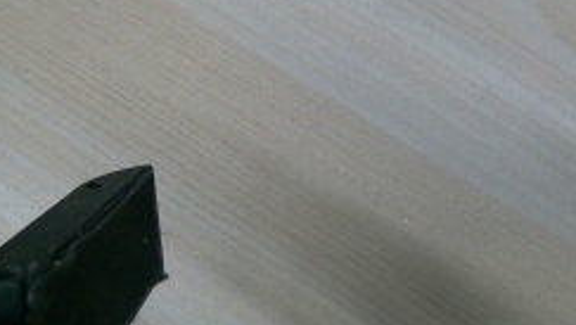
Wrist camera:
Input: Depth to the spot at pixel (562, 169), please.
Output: 0.139 m
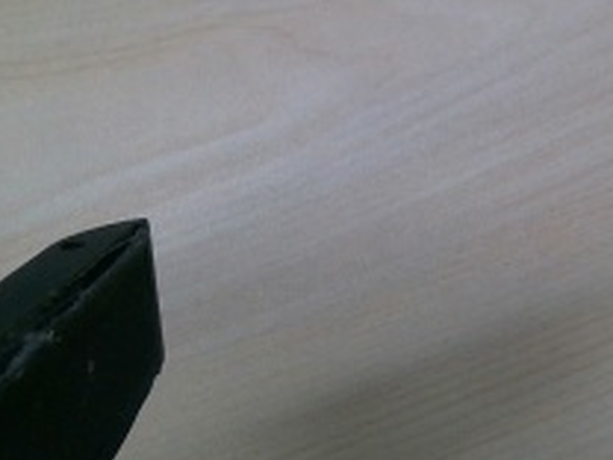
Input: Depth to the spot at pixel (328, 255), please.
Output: 0.144 m
